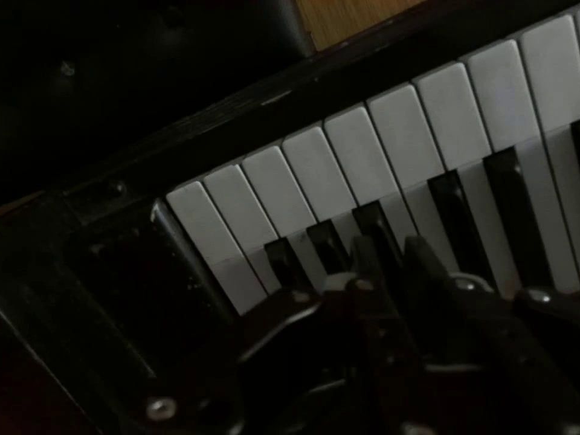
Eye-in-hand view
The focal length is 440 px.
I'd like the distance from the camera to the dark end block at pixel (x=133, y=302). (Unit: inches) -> 10.3 in or so.
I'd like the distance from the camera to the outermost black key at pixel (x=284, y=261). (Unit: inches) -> 9.5 in or so.
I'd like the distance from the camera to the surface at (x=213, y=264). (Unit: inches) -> 10.1 in or so.
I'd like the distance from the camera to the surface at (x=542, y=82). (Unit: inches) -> 7.9 in or so.
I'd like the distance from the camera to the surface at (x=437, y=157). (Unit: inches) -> 8.6 in or so.
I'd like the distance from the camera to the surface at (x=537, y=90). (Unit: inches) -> 7.9 in or so.
